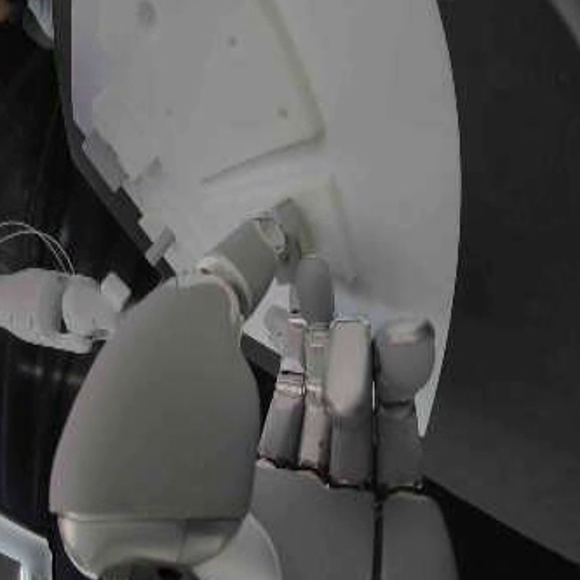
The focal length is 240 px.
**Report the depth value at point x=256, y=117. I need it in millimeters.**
95 millimeters

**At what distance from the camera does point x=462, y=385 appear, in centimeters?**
12.7 centimeters

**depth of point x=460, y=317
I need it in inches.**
4.1 inches

